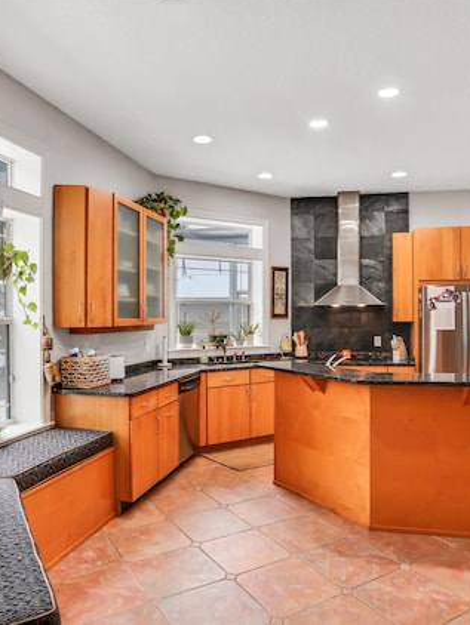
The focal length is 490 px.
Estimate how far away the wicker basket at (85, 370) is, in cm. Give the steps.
Endpoints: (59, 372), (110, 372)
Actual size ~ 35.7 cm
Size in the image = 110 - 59 = 51 px
Depth = focal length * actual size / size in the image = 490 * 35.7 / 51 = 343.0 cm
